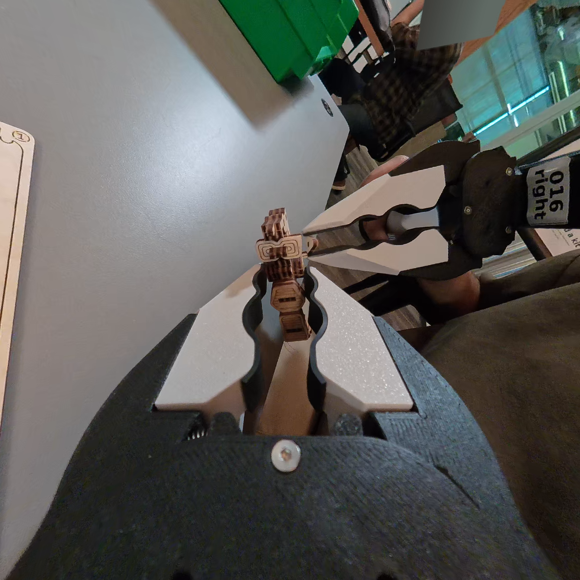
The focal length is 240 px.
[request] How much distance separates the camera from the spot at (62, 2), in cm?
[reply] 13.7 centimetres
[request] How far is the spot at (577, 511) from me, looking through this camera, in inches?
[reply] 5.4 inches
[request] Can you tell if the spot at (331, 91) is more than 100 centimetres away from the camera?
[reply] yes
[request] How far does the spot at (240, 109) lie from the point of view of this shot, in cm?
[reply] 23.2 centimetres
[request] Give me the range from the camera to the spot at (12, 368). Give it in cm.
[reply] 7.9 centimetres
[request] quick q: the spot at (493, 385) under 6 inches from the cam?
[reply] no
